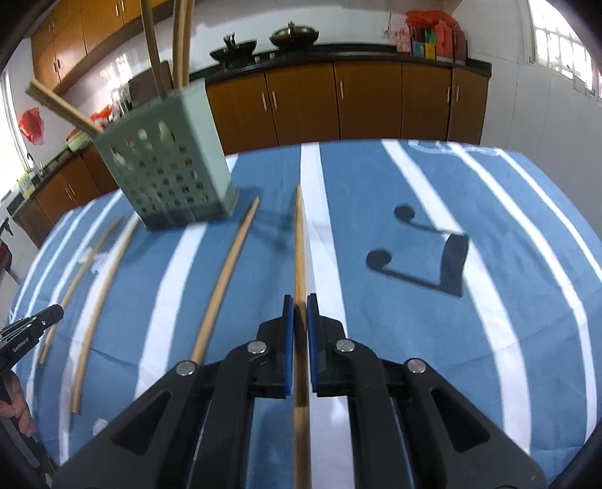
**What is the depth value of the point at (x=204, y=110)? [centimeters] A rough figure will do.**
Roughly 18 centimeters.

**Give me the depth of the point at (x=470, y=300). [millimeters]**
Roughly 137 millimeters.

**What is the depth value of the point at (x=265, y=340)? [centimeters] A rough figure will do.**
Roughly 8 centimeters.

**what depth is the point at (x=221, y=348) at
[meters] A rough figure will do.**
Roughly 0.14 meters.

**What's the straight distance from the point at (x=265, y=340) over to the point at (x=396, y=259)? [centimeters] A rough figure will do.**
Roughly 13 centimeters.

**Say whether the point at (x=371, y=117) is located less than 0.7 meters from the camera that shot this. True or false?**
False.

